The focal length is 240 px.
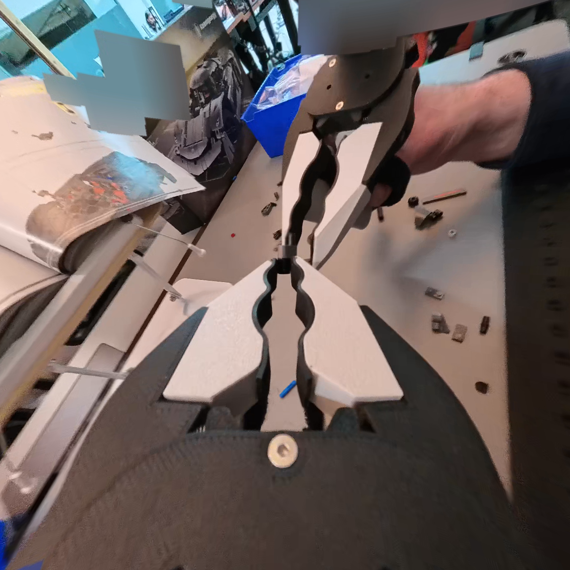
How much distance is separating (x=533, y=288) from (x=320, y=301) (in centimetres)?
22.5

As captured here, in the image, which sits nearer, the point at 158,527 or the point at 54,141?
the point at 158,527

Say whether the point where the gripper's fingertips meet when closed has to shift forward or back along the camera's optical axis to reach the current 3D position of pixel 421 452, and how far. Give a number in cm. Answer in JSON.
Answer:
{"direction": "back", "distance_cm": 9.9}

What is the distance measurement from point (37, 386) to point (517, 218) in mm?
2293

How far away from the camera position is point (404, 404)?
62mm

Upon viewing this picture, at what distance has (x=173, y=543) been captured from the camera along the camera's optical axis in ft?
0.126

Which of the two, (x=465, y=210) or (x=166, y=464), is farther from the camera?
(x=465, y=210)

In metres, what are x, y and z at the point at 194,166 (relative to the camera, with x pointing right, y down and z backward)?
(-0.190, -0.248, -0.502)

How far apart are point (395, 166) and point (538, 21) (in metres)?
2.281

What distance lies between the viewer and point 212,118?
524 mm

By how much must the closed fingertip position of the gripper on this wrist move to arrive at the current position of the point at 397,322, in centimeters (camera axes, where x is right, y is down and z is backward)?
(12.1, 5.6, -10.5)

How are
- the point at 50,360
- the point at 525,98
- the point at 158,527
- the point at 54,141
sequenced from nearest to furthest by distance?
the point at 158,527 < the point at 525,98 < the point at 50,360 < the point at 54,141

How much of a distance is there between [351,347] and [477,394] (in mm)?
199

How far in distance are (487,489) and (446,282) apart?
0.251 metres

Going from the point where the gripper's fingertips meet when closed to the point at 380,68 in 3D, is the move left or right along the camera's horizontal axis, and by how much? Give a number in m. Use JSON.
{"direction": "right", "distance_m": 0.060}

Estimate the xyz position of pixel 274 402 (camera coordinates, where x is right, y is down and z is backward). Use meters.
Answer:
(-0.012, 0.132, -0.270)

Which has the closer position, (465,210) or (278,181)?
(465,210)

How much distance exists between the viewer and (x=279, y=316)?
326 millimetres

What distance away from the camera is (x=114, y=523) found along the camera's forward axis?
0.132ft

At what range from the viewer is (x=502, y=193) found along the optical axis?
27.4cm

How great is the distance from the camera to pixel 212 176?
543 millimetres

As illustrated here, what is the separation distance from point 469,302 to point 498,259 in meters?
0.056

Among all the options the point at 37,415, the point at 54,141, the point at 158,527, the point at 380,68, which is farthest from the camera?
the point at 37,415

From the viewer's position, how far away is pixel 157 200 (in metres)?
0.282

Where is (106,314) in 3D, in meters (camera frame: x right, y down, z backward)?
(-0.393, 0.065, -0.527)

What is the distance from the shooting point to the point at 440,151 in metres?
0.203

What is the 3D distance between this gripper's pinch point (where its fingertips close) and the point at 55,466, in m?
0.497
